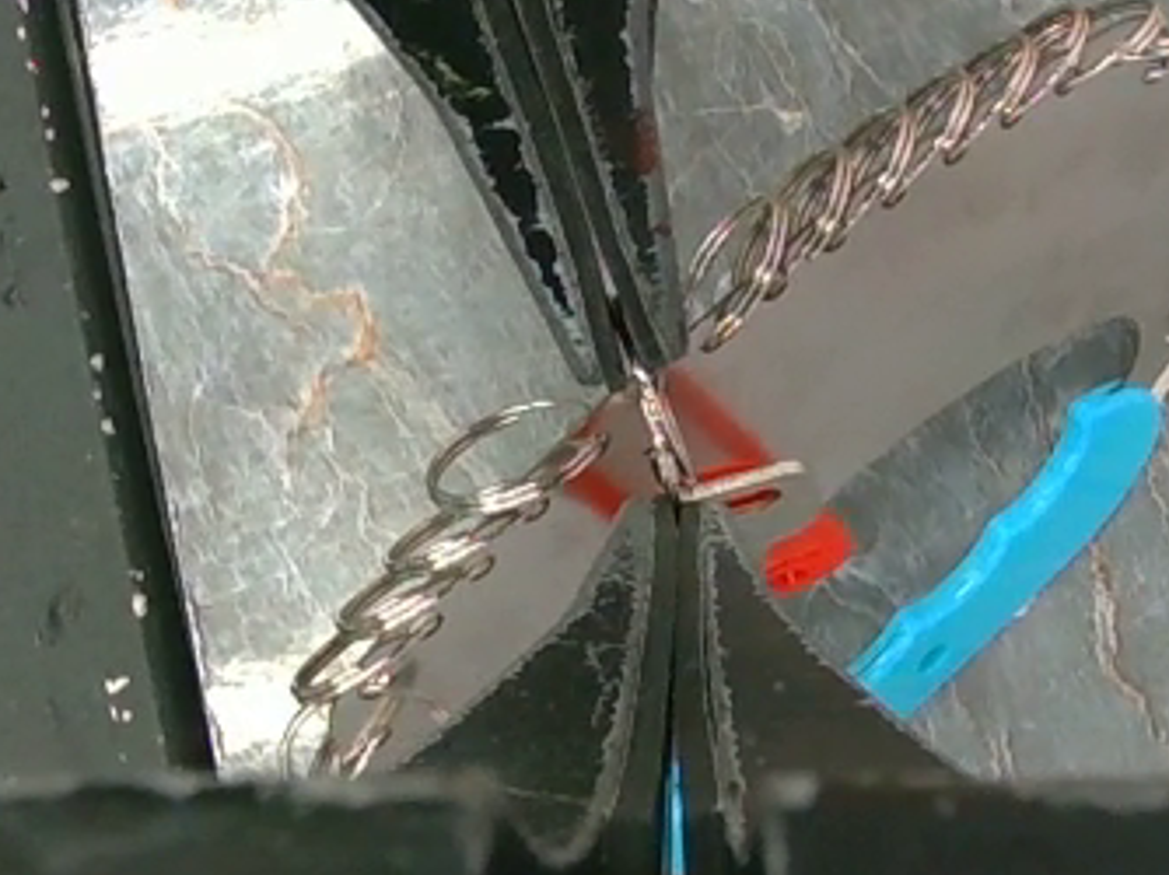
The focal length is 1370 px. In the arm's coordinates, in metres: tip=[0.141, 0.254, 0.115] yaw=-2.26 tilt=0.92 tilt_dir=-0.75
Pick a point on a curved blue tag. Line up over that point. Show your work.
Curved blue tag: at (1097, 467)
Going straight down, the gripper lands at: (640, 495)
Error right in the image: about 0.077 m
Error up in the image: about 0.005 m
Image right, in the arm's axes = (cos(yaw), sin(yaw)) = (cos(-2.26), sin(-2.26)) = (-0.636, -0.772)
Image up, in the arm's axes = (-sin(yaw), cos(yaw)) = (0.772, -0.636)
Move = error right * image right + error up * image up = 0.077 * (-0.636, -0.772) + 0.005 * (0.772, -0.636) = (-0.045, -0.063) m
Goal = tip + move = (0.141, 0.254) + (-0.045, -0.063) = (0.096, 0.191) m
Length of the move = sqrt((-0.045)^2 + (-0.063)^2) = 0.077 m
Lined up to begin with (within 0.02 m)? 0.077 >= 0.02, so no
